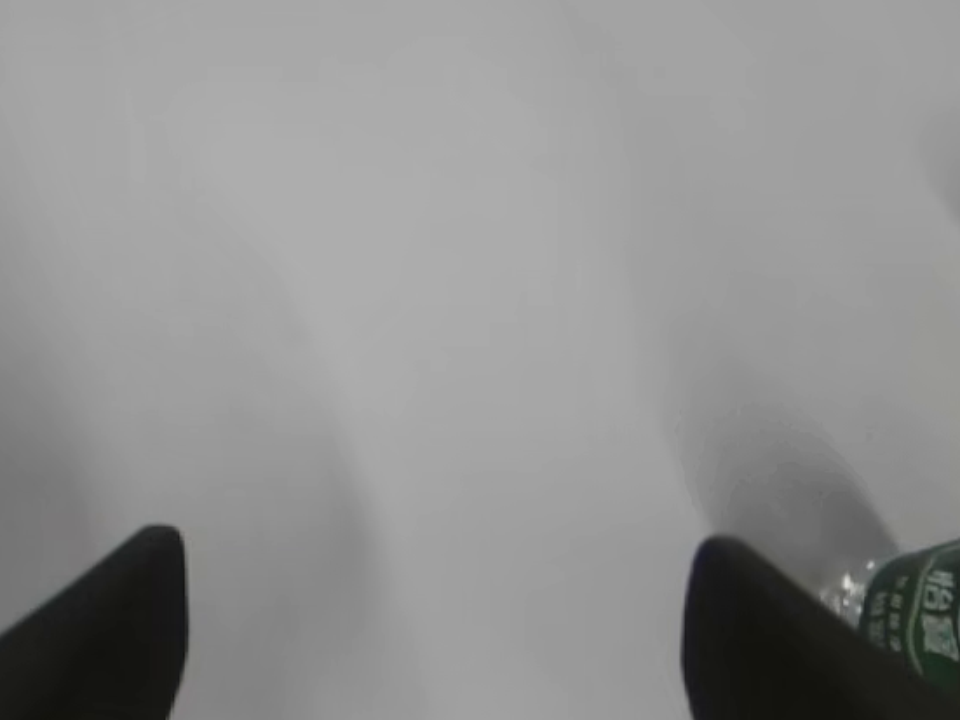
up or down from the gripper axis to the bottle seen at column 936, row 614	down
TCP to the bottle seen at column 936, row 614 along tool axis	0.084 m
